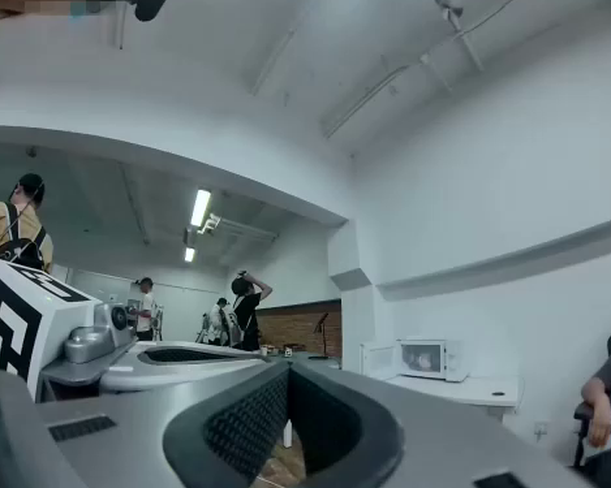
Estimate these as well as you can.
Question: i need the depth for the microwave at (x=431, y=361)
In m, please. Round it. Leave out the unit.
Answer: 1.0

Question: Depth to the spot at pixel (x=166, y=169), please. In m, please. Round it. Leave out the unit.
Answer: 1.3

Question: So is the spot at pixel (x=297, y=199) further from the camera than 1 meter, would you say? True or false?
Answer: True.

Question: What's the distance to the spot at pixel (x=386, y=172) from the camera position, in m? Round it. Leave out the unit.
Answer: 1.9

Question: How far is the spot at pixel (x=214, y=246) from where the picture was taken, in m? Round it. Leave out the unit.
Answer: 5.0

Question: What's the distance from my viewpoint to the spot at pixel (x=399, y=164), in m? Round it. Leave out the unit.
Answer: 1.8

